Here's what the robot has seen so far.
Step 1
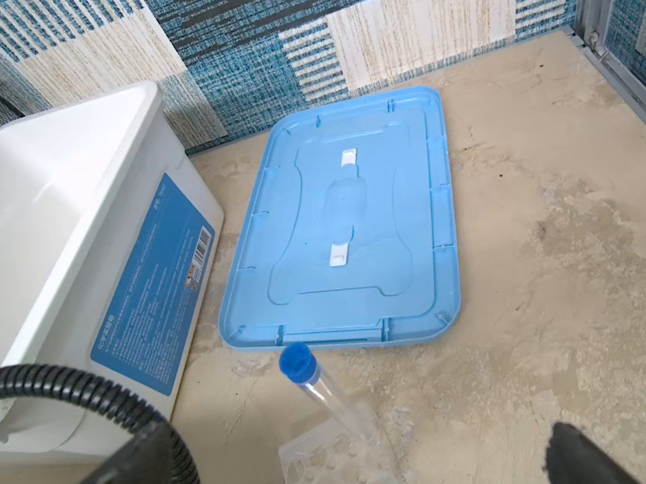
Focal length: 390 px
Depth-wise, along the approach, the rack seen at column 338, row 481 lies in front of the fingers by 124 mm.
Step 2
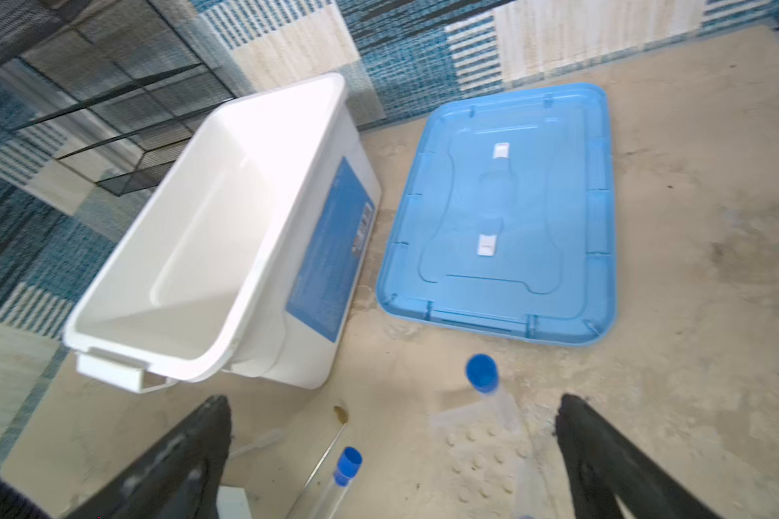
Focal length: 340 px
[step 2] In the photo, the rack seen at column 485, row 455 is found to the right of the gripper.
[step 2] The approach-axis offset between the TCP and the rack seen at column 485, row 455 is 114 mm.
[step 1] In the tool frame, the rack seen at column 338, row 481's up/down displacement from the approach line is 209 mm down.
